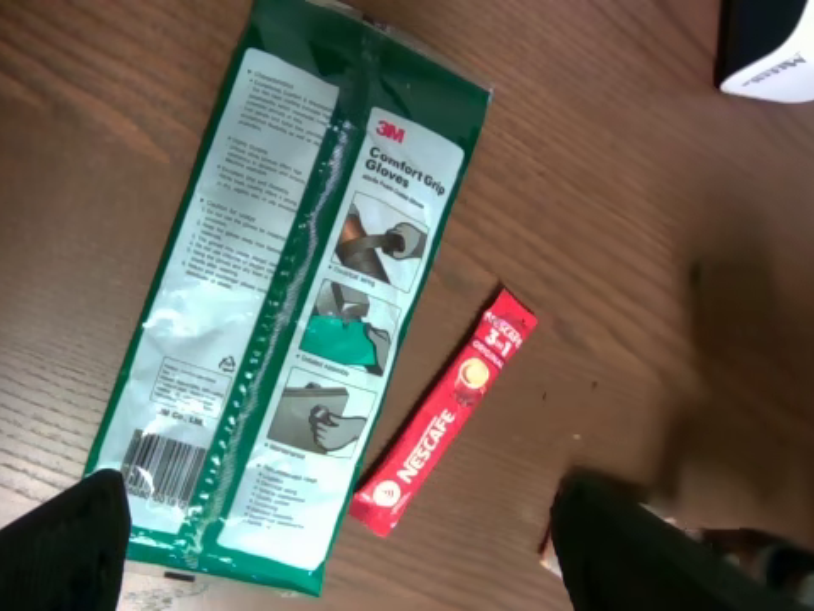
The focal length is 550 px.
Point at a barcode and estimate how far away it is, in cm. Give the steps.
Location: (160, 465)
Edge pixels: (124, 458), (195, 479)
Apparent span = √((195 - 124)² + (479 - 458)²) = 74 px
Actual span ≈ 3.6 cm
Depth = focal length · actual span / apparent span = 550 · 3.6 / 74 = 26.8 cm
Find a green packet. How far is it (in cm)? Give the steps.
Location: (345, 126)
Edge pixels: (163, 256), (403, 340)
Apparent span = √((403 - 163)² + (340 - 256)²) = 254 px
Actual span ≈ 13.3 cm
Depth = focal length · actual span / apparent span = 550 · 13.3 / 254 = 28.8 cm
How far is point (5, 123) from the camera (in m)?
0.253
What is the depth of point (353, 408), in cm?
29.0
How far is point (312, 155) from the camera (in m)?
0.278
